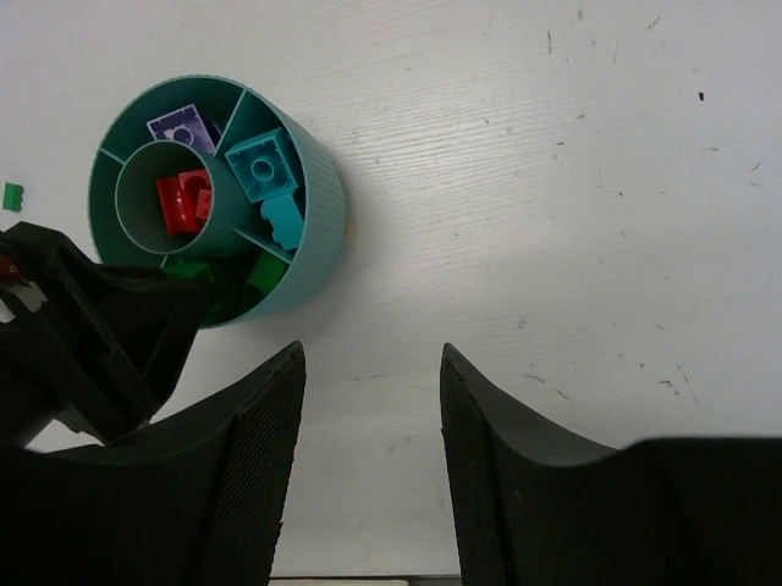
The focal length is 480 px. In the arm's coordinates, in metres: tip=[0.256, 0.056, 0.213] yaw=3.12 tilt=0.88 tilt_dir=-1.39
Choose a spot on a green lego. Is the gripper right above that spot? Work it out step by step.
Green lego: pixel (12, 200)
Going straight down, the gripper lands at: (448, 314)
Gap right in the image: about -0.383 m
Gap up in the image: about 0.094 m
Image right, in the arm's axes = (cos(yaw), sin(yaw)) = (cos(3.12), sin(3.12)) = (-1.000, 0.022)
Image up, in the arm's axes = (-sin(yaw), cos(yaw)) = (-0.022, -1.000)
Move = gap right * image right + gap up * image up = -0.383 * (-1.000, 0.022) + 0.094 * (-0.022, -1.000) = (0.381, -0.102) m
New position = tip + move = (0.256, 0.056) + (0.381, -0.102) = (0.637, -0.046) m
Distance to move = sqrt(0.381^2 + (-0.102)^2) = 0.394 m
Lined up (within 0.02 m)? 0.394 >= 0.02, so no
